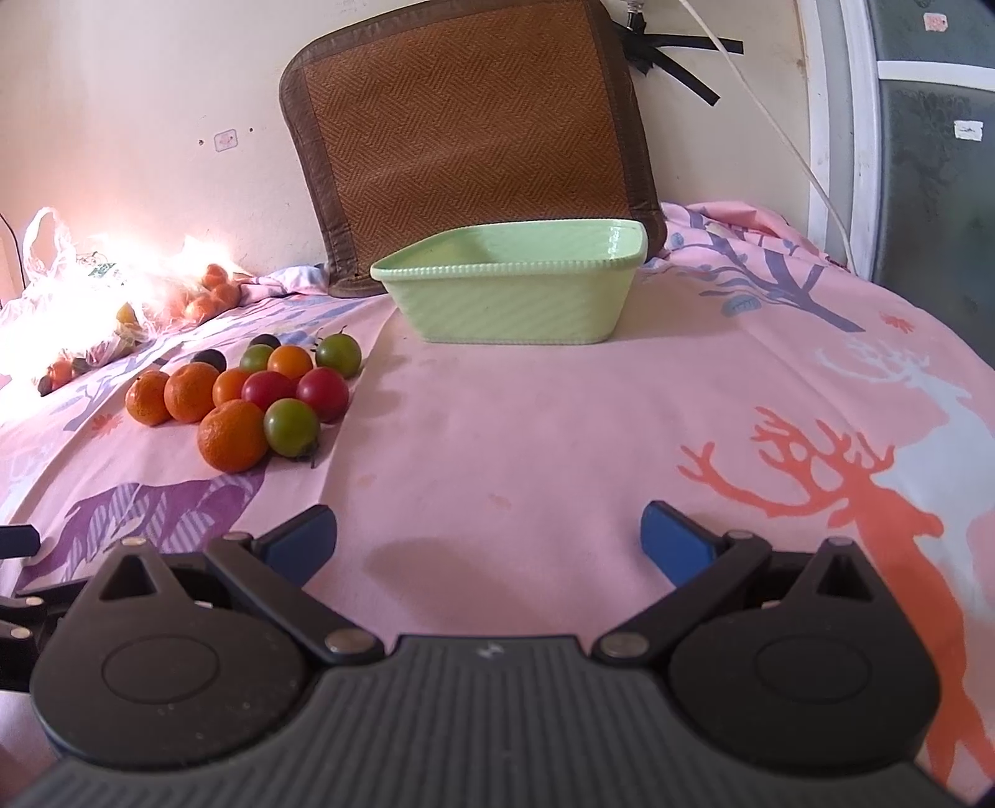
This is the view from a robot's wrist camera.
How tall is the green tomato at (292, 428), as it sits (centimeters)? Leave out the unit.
2.4

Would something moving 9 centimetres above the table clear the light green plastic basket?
yes

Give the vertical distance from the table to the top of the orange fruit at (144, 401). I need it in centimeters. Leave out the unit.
2.9

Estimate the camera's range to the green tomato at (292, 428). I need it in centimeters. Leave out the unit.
19.6

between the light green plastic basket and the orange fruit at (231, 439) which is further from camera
light green plastic basket

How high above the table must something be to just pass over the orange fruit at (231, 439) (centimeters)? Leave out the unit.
2.7

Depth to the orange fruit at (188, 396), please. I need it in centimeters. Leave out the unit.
23.7

